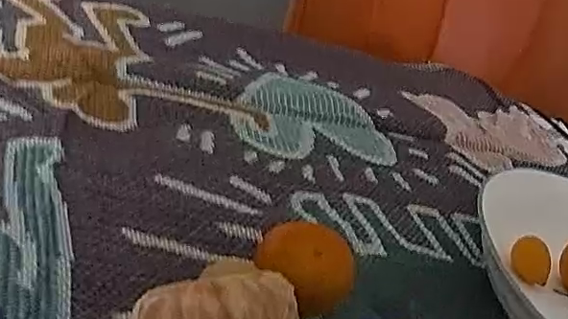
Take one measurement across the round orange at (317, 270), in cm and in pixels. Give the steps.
Physical size ≈ 4.3 cm
Opposite edges: (277, 224), (344, 302)
Apparent size = √((344 − 277)² + (302 − 224)²) = 103 px
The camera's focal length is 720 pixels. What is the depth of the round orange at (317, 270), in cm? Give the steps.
Distance from the camera = focal length × physical size / apparent size = 720 × 4.3 / 103 = 30.1 cm
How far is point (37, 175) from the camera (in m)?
0.318
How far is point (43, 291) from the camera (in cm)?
26.2
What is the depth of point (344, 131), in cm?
45.5
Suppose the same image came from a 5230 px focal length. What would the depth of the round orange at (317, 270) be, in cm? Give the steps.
Distance from the camera = focal length × physical size / apparent size = 5230 × 4.3 / 103 = 218.3 cm
